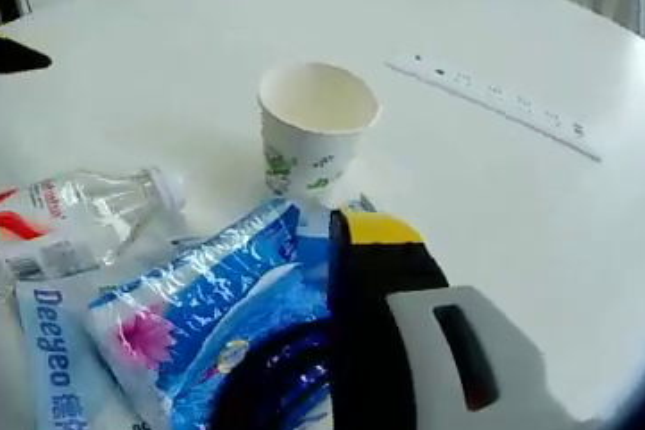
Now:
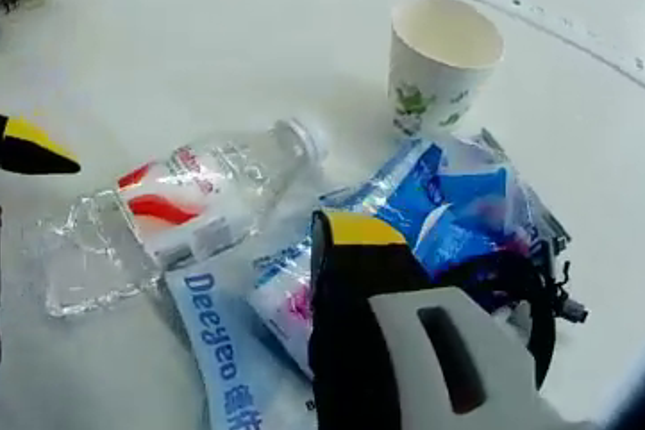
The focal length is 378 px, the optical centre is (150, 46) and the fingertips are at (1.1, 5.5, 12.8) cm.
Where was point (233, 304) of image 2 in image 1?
[73, 320]
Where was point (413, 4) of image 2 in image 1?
[287, 72]
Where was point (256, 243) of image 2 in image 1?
[108, 272]
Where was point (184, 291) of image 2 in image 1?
[31, 301]
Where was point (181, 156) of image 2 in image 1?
[43, 185]
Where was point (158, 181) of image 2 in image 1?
[18, 202]
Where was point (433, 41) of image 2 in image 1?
[297, 108]
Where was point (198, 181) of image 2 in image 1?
[50, 207]
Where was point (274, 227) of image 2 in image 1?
[127, 260]
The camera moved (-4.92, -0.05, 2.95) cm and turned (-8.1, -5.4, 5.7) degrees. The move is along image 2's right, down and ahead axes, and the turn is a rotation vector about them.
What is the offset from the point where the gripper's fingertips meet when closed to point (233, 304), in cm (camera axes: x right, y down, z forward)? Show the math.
In image 1: (73, 320)
Lens distortion: too large to triangulate
Depth ≈ 14.6 cm
Right of the camera ≈ 3.9 cm
Down from the camera ≈ 12.3 cm
Offset = (right, down, depth) − fingertips = (3.9, 12.3, 14.6) − (1.1, 5.5, 12.8) = (2.8, 6.8, 1.8) cm
Between the fingers? no
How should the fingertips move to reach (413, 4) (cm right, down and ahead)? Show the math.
In image 1: (287, 72)
Lens distortion: too large to triangulate
Depth ≈ 18.9 cm
Right of the camera ≈ 16.1 cm
Down from the camera ≈ -2.6 cm
Offset = (right, down, depth) − fingertips = (16.1, -2.6, 18.9) − (1.1, 5.5, 12.8) = (15.0, -8.1, 6.1) cm
Between the fingers? no
